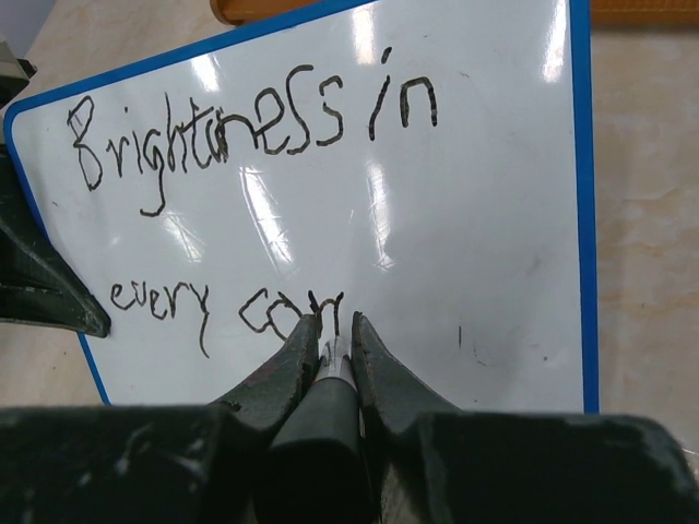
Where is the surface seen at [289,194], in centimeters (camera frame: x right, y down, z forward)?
(-2.8, -3.3, 19.9)

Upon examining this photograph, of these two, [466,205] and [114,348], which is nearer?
[466,205]

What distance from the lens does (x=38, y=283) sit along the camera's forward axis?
260mm

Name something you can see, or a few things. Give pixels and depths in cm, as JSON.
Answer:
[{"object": "marker", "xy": [326, 384], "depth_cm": 9.6}]

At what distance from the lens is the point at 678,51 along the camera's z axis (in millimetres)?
258

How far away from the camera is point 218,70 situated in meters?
0.192

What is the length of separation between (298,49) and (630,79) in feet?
0.712

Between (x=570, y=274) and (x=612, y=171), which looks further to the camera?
(x=612, y=171)

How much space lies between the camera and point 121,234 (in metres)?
0.241

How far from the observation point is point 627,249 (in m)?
0.233

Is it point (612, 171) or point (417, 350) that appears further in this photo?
point (612, 171)

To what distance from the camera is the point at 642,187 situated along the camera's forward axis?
9.48 inches

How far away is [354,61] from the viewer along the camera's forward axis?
0.170 meters

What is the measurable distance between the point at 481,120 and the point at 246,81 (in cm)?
10.4

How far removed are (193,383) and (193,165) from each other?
13.3 centimetres

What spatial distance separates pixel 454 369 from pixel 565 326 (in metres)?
0.050

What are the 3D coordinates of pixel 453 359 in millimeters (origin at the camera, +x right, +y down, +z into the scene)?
(47, 42, 192)

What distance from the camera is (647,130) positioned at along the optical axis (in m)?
0.250
